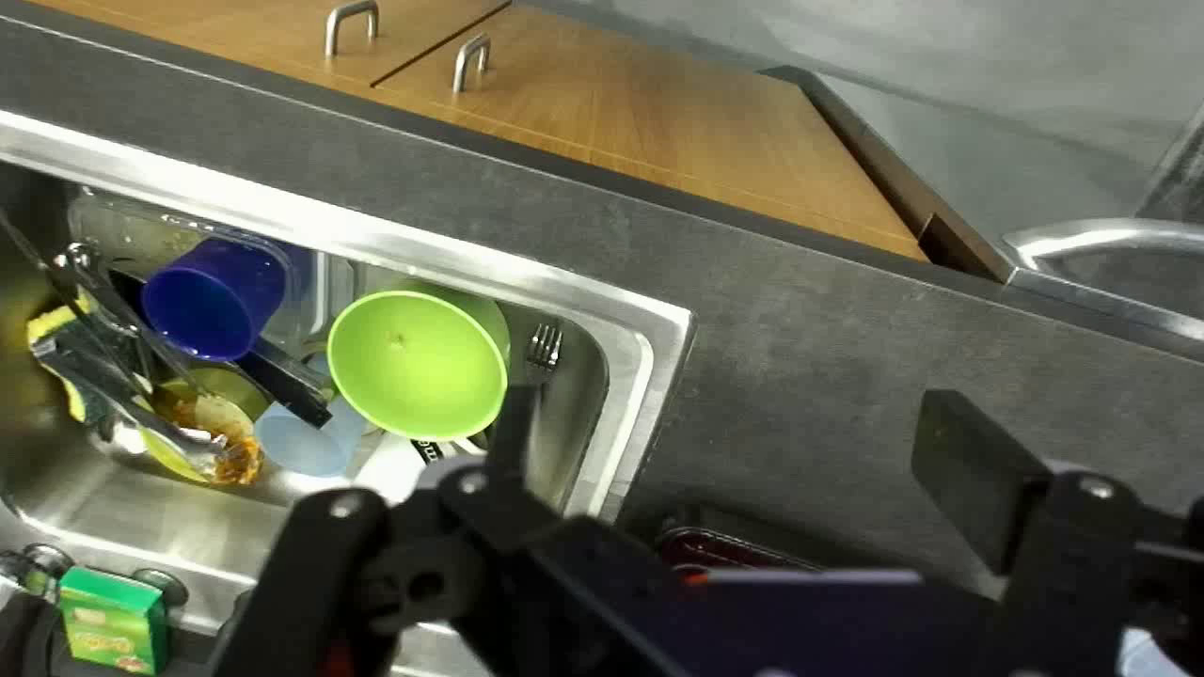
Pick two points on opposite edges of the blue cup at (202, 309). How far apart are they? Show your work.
Real size ≈ 9.4 cm
Edges: (178, 346), (246, 245)
Size in the image = √((246 - 178)² + (346 - 245)²) = 122 px
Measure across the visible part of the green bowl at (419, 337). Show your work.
Real size ≈ 14.7 cm
Edges: (328, 338), (507, 382)
Size in the image = √((507 - 328)² + (382 - 338)²) = 184 px
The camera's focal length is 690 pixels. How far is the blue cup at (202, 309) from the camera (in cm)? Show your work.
Distance from the camera = focal length · real size / size in the image = 690 · 9.4 / 122 = 53.2 cm
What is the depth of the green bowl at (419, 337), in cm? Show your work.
Distance from the camera = focal length · real size / size in the image = 690 · 14.7 / 184 = 55.1 cm
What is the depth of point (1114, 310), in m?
0.46
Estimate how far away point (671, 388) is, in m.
0.48
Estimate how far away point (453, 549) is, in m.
0.11
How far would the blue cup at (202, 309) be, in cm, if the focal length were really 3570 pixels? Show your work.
Distance from the camera = focal length · real size / size in the image = 3570 · 9.4 / 122 = 275.1 cm
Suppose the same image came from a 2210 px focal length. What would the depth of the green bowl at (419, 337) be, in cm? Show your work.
Distance from the camera = focal length · real size / size in the image = 2210 · 14.7 / 184 = 176.6 cm
